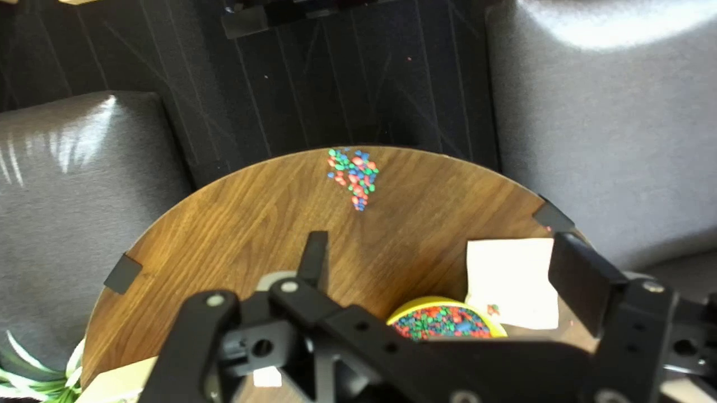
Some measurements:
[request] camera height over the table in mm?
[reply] 466 mm.
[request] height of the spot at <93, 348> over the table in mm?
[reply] 0 mm.
